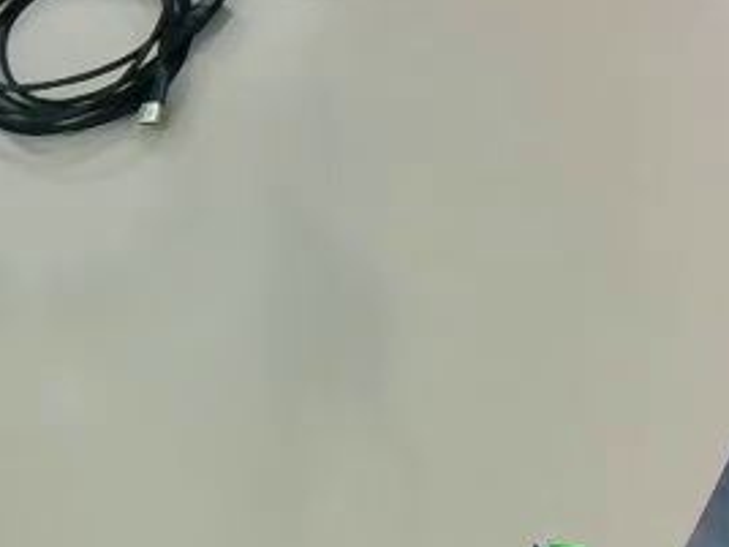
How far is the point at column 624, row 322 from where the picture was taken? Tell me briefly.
It's 18.2 in away.
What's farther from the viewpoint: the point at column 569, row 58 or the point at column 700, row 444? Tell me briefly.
I think the point at column 569, row 58.
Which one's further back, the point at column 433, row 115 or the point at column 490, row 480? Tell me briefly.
The point at column 433, row 115 lies farther out.
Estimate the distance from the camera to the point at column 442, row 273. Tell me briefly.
Somewhere near 19.0 in.
